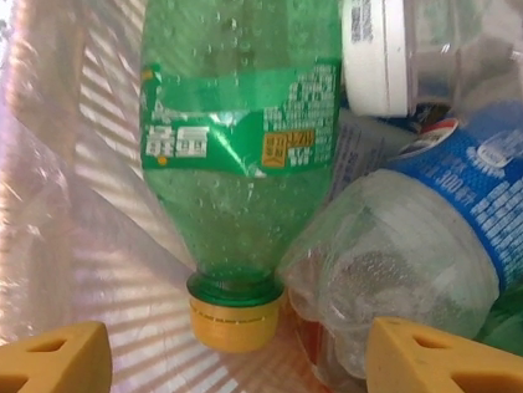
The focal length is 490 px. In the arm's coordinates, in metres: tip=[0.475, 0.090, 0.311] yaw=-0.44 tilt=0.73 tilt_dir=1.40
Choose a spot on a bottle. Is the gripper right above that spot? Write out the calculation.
Bottle: pixel (244, 49)
Going straight down, the gripper lands at: (327, 298)
Gap right in the picture ≈ -0.003 m
Gap up in the picture ≈ 0.072 m
Picture right, in the arm's axes = (cos(yaw), sin(yaw)) = (cos(-0.44), sin(-0.44)) = (0.905, -0.426)
Picture up, in the arm's axes = (-sin(yaw), cos(yaw)) = (0.426, 0.905)
Move = gap right · picture right + gap up · picture up = -0.003 · (0.905, -0.426) + 0.072 · (0.426, 0.905) = (0.028, 0.066) m
New position = tip + move = (0.475, 0.090) + (0.028, 0.066) = (0.503, 0.156) m
Length of the move = √(0.028² + 0.066²) = 0.072 m
Lined up (within 0.02 m)? 0.072 ≥ 0.02, so no
